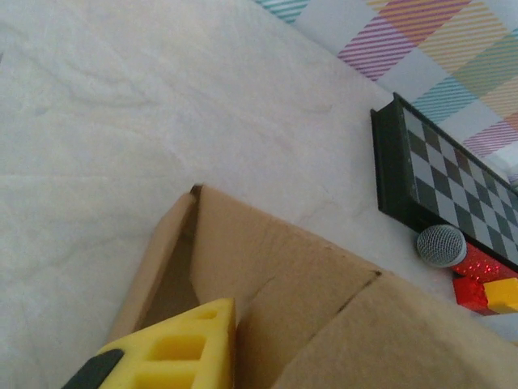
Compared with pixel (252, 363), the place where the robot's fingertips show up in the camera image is higher.
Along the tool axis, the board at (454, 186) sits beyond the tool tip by 32.4 cm.
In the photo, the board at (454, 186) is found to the right of the gripper.
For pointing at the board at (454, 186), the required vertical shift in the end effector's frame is down.
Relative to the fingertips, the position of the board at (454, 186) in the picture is higher.
